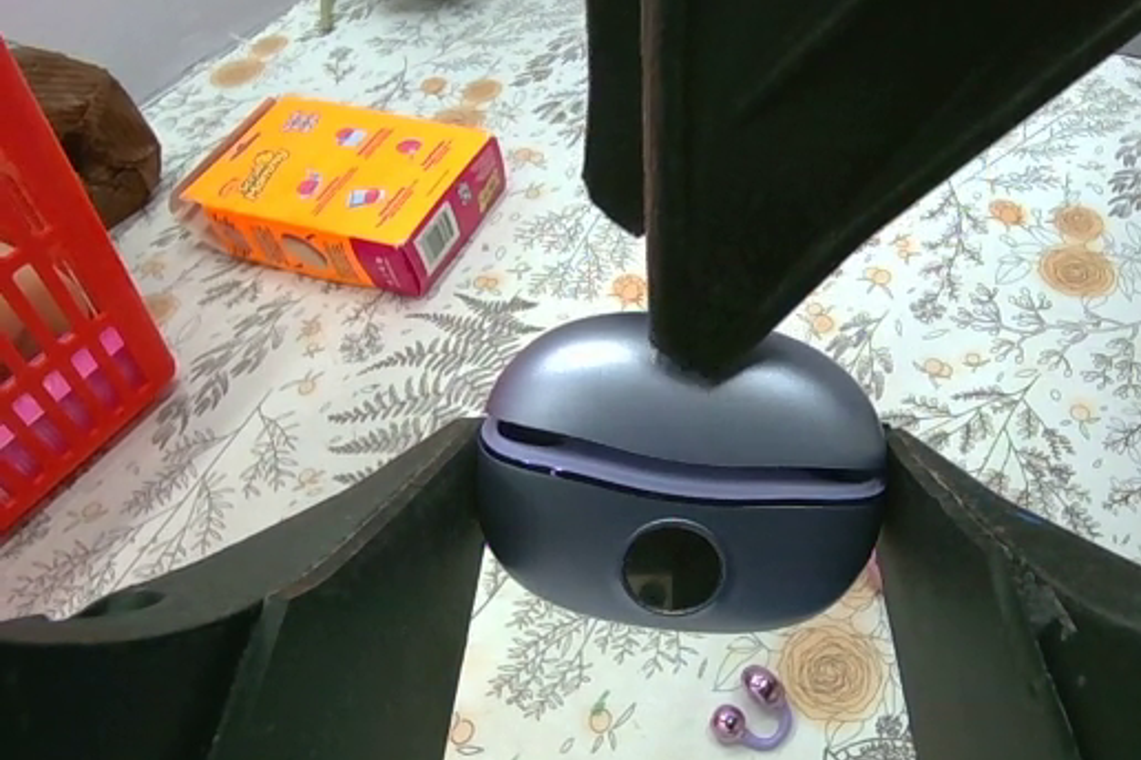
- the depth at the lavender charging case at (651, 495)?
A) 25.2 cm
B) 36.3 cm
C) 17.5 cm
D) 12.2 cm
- D
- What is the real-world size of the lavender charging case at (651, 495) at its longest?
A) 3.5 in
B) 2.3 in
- B
